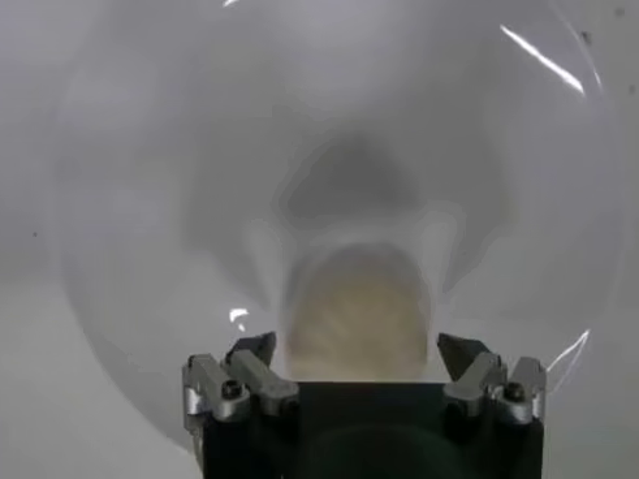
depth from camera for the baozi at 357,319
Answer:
Roughly 25.4 cm from the viewpoint.
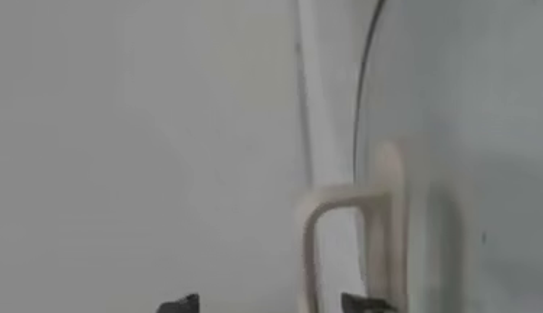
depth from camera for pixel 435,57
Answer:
Roughly 22.0 cm from the viewpoint.
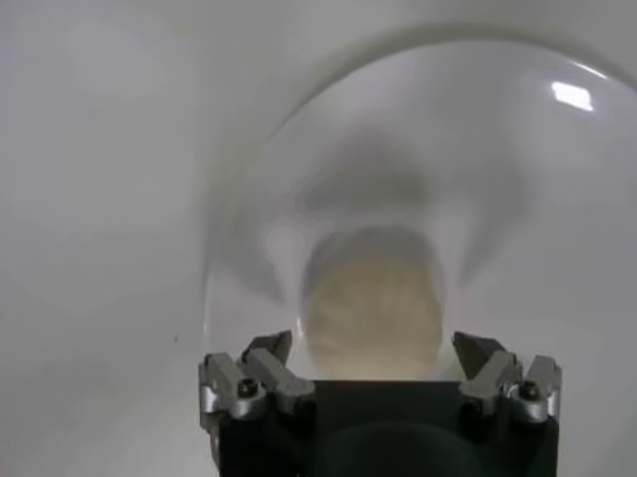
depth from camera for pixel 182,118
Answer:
Roughly 25.9 cm from the viewpoint.
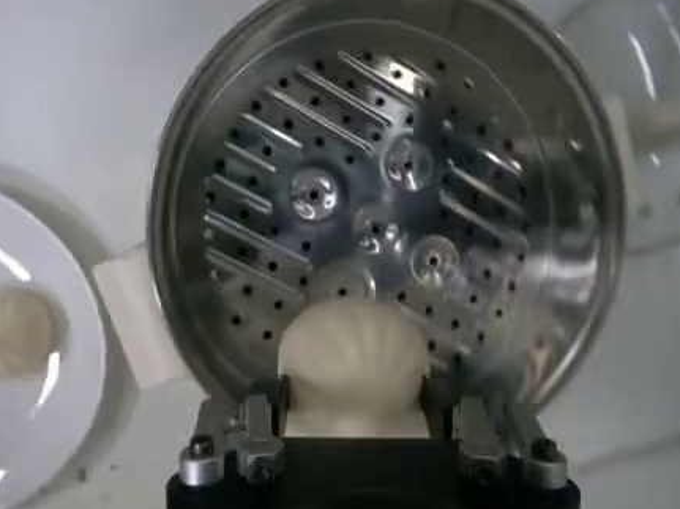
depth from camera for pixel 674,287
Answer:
Roughly 59.3 cm from the viewpoint.
